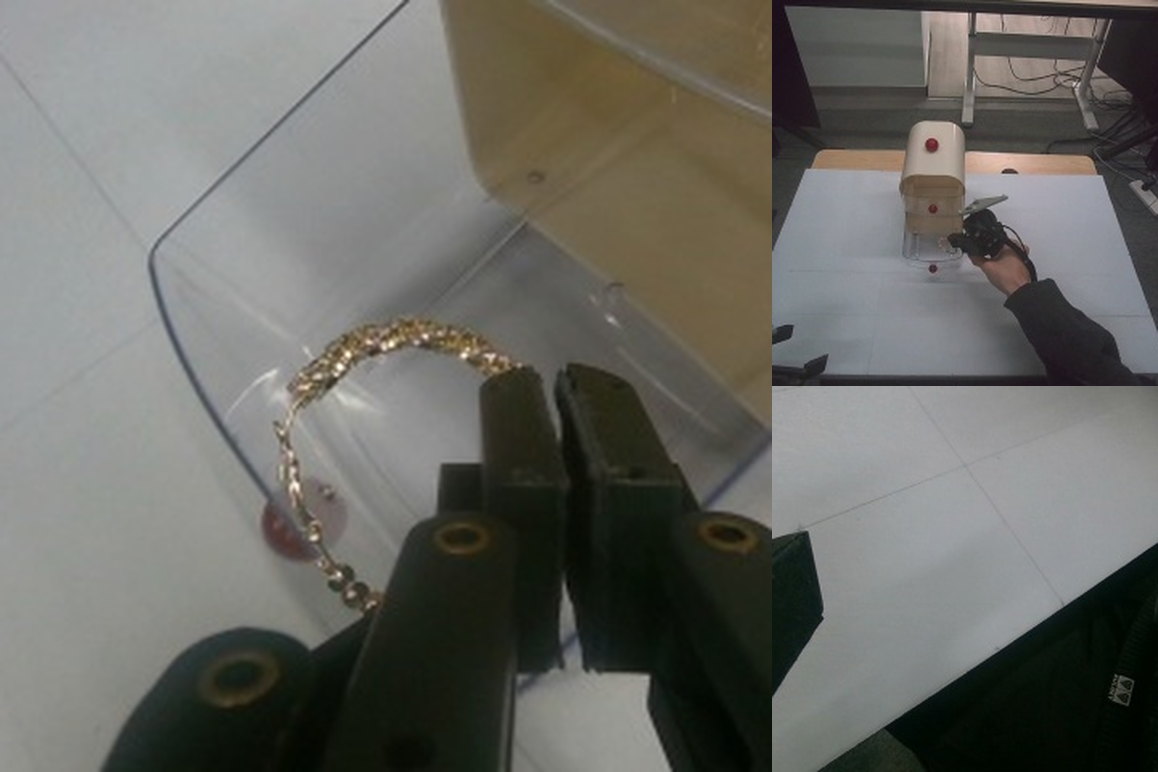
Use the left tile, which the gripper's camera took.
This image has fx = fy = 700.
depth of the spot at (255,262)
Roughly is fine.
The z-distance from the camera to the spot at (255,262) is 24 cm.

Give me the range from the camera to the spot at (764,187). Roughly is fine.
The distance from the camera to the spot at (764,187) is 18 cm.

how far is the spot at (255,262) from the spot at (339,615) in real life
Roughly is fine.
The spot at (339,615) and the spot at (255,262) are 12 cm apart.

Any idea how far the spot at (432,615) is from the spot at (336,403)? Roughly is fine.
The Euclidean distance from the spot at (432,615) to the spot at (336,403) measures 15 cm.

